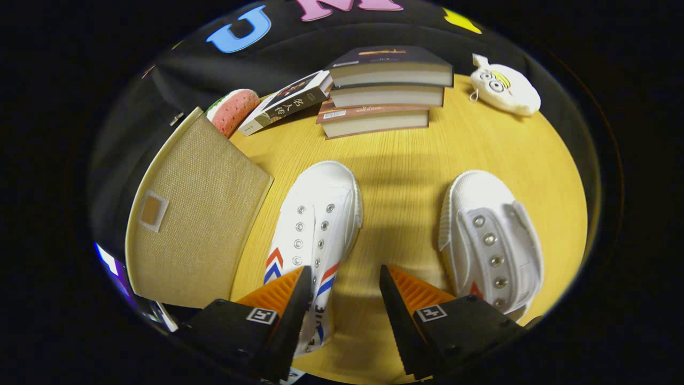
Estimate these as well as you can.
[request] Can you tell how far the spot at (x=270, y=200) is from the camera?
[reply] About 258 millimeters from the camera.
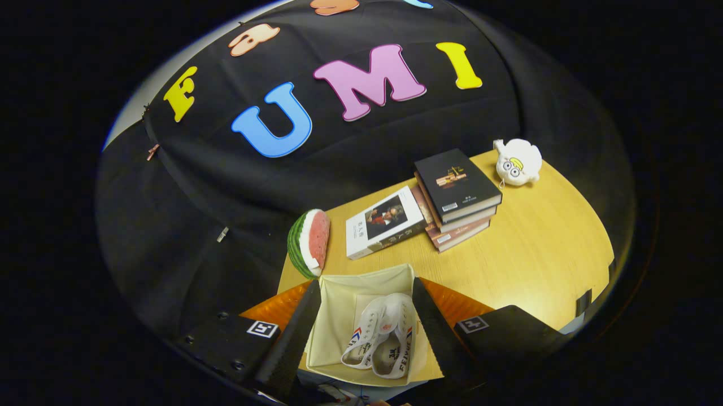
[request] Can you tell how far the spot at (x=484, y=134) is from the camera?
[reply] About 677 millimeters from the camera.
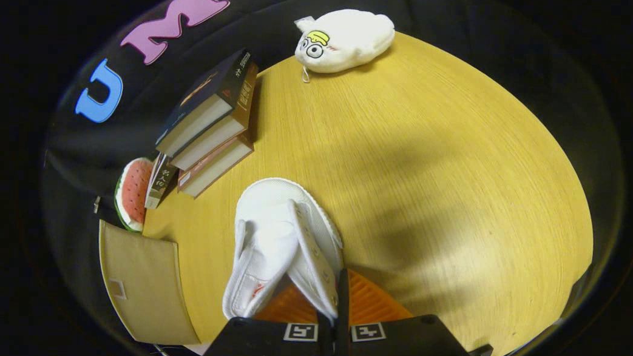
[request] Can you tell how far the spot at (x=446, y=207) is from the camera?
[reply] About 146 millimeters from the camera.
